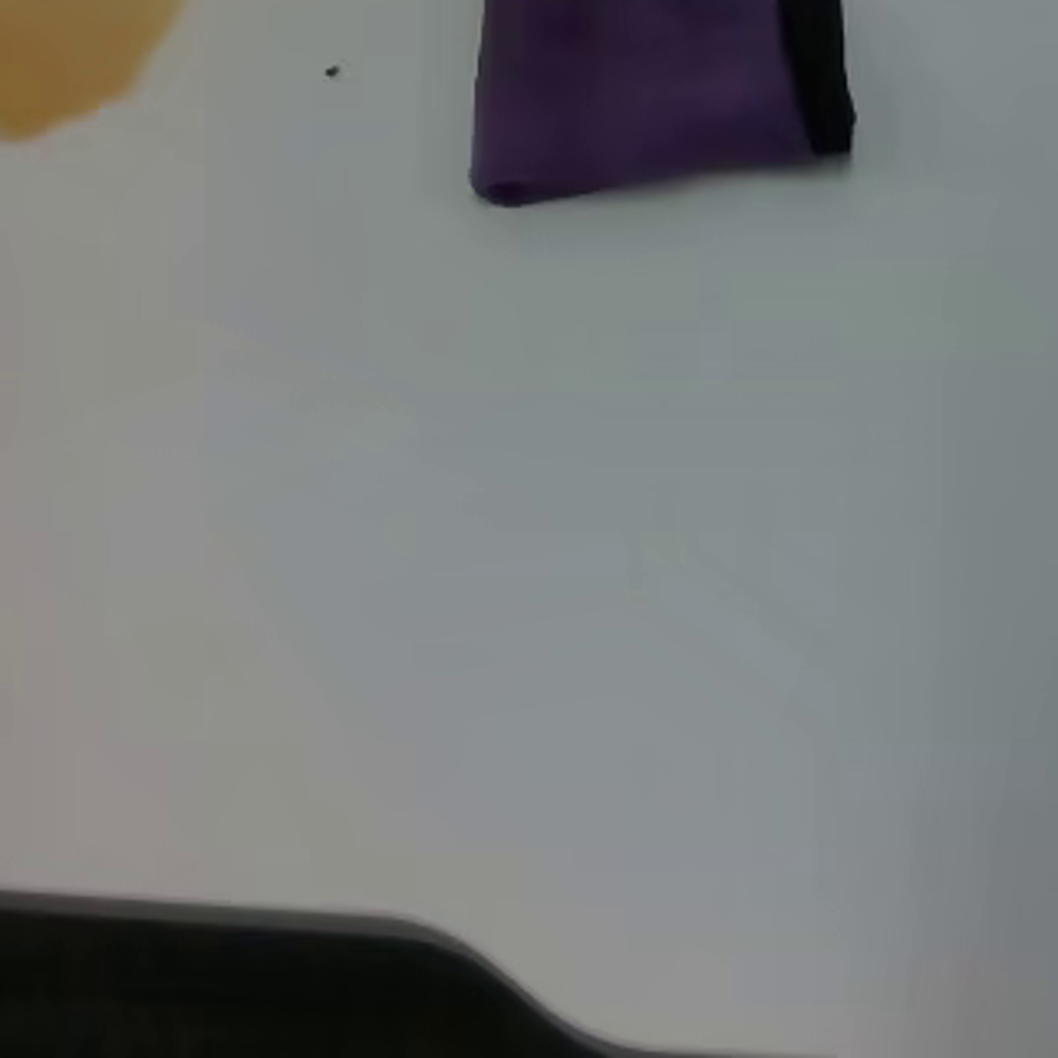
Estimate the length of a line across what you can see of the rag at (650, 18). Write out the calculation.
Physical size: about 10.3 cm
Edge pixels: (482, 33), (837, 3)
Apparent size = sqrt((837 - 482)^2 + (33 - 3)^2) = 356 px
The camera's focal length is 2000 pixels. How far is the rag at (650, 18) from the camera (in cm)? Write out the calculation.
Depth = focal length * physical size / apparent size = 2000 * 10.3 / 356 = 57.9 cm
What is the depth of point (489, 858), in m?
0.47
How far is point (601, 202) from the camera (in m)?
0.56
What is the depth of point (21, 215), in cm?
55.8
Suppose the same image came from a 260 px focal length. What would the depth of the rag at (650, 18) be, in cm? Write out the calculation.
Depth = focal length * physical size / apparent size = 260 * 10.3 / 356 = 7.5 cm
